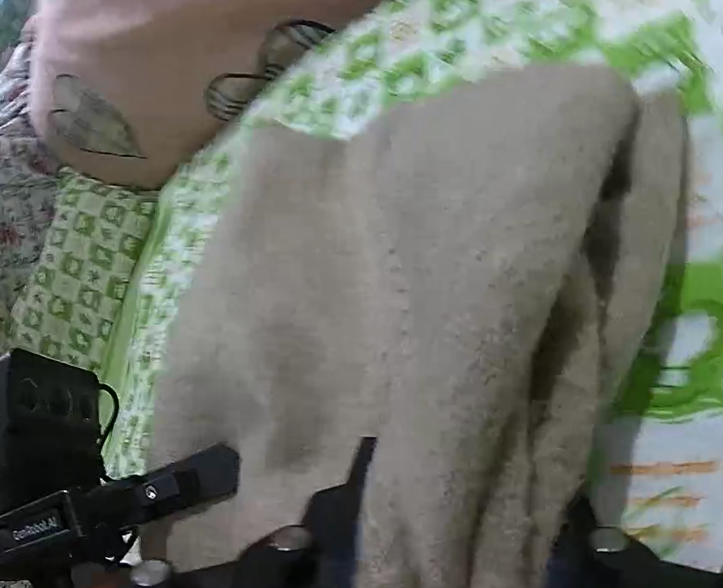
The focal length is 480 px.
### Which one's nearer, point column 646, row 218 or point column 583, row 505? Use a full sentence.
Of point column 646, row 218 and point column 583, row 505, nearest the camera position is point column 583, row 505.

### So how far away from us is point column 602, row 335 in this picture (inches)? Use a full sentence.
Point column 602, row 335 sits 4.0 inches from the camera.

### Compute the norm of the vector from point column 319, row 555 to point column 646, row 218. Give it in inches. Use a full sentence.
The Euclidean distance from point column 319, row 555 to point column 646, row 218 measures 4.4 inches.

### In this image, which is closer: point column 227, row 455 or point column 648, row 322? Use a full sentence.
Between point column 227, row 455 and point column 648, row 322, the one that comes first in depth is point column 648, row 322.

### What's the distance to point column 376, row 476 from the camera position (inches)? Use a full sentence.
In camera coordinates, point column 376, row 476 has a depth of 3.4 inches.

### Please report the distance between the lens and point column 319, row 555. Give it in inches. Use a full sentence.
Looking through the camera, point column 319, row 555 is about 3.0 inches away.

